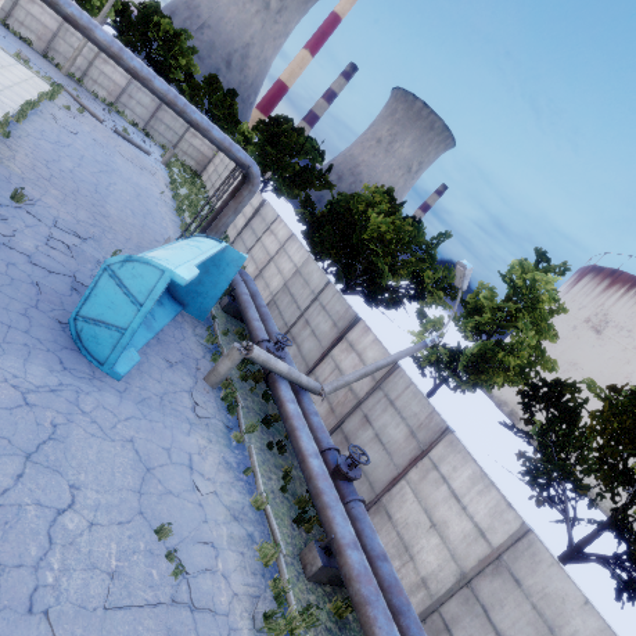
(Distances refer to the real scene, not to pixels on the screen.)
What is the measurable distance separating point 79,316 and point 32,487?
154 inches

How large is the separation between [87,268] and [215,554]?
8906mm

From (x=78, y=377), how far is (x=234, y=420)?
4377mm

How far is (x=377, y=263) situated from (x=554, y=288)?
8111 millimetres

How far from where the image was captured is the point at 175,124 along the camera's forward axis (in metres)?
39.4

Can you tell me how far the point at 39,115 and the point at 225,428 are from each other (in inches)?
762

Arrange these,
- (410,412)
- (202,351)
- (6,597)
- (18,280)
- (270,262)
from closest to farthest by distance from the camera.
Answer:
(6,597) < (18,280) < (410,412) < (202,351) < (270,262)

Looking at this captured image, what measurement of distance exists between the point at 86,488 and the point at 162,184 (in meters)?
24.8

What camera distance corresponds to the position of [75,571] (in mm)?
6090

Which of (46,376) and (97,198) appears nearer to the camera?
(46,376)

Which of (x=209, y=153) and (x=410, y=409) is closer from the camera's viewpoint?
(x=410, y=409)

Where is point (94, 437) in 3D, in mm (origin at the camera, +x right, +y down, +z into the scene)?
(-4117, 2172, 8134)

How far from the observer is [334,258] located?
25.8 meters

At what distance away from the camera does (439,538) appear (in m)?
10.9

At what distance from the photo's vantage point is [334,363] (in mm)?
16399

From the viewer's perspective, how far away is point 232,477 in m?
10.1

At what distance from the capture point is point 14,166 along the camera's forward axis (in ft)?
47.7

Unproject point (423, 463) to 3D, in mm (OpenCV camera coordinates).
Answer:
(2805, 3873, 12080)

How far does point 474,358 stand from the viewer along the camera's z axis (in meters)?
17.9

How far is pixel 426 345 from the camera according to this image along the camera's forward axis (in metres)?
14.4

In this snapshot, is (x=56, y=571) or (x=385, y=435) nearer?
(x=56, y=571)

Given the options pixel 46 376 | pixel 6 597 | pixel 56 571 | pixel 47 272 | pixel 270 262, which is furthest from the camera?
pixel 270 262

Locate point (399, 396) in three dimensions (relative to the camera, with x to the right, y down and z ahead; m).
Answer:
(2.47, 2.38, 13.68)
